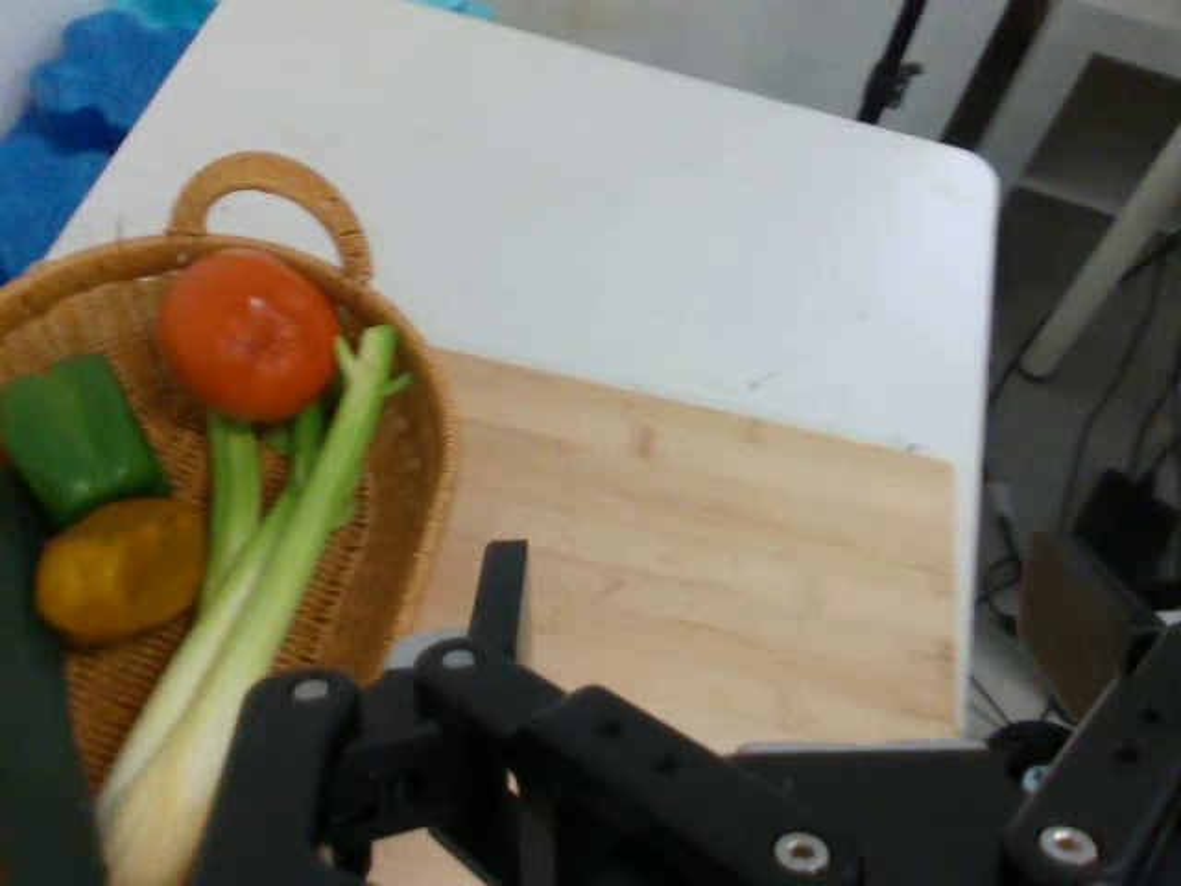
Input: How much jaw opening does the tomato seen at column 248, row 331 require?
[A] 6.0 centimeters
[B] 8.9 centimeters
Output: B
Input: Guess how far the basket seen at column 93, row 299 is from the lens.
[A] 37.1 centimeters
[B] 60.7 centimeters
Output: B
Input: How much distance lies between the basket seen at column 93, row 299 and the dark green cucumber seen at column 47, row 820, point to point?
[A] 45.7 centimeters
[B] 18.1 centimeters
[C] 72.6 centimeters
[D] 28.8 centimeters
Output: D
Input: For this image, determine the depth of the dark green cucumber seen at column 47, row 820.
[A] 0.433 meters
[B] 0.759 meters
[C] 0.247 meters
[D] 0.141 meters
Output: A
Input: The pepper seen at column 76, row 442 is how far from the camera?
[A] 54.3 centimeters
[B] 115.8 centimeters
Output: A
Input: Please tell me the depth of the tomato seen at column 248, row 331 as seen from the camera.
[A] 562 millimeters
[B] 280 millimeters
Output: A
